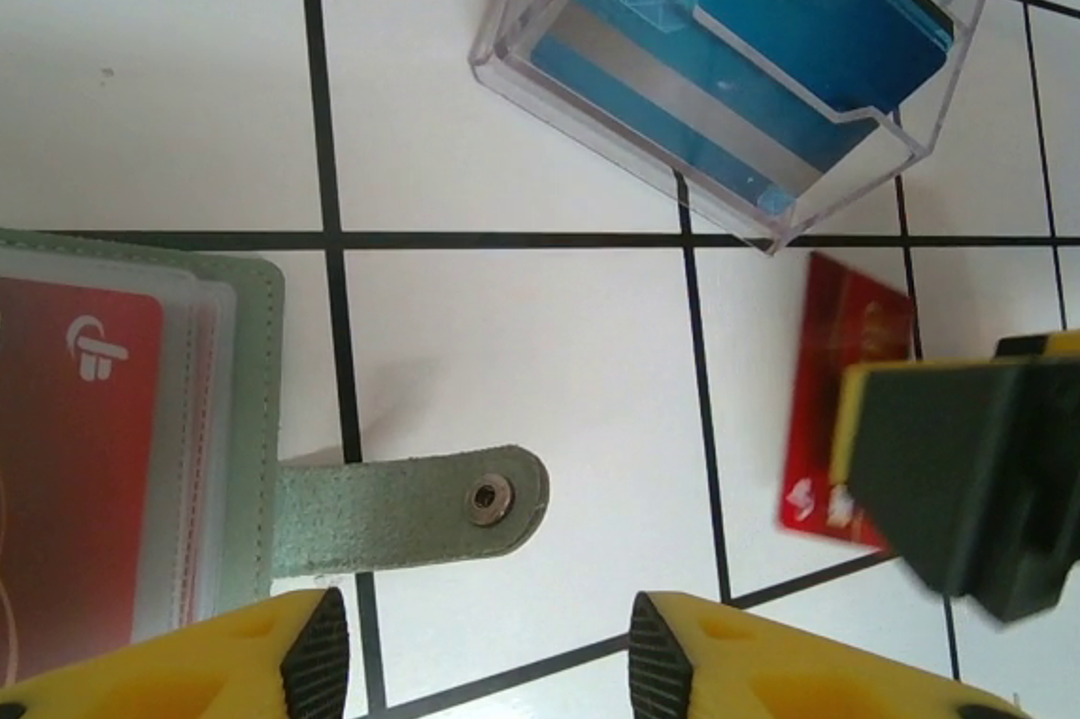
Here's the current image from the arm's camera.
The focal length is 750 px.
nearest to cam (the red credit card seen at [17, 385]|the strap): red credit card
